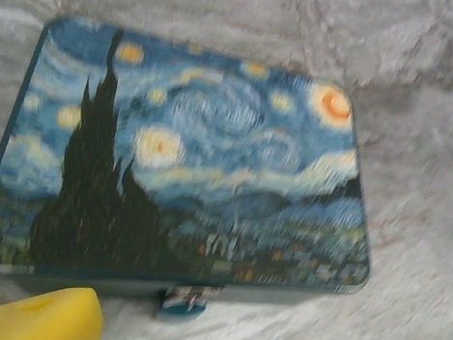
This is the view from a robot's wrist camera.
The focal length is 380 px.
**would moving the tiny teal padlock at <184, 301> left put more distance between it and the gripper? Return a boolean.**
True

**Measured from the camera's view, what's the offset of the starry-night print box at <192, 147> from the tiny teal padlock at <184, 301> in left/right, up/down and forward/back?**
0.2 in to the right, 3.0 in up and 0.1 in back

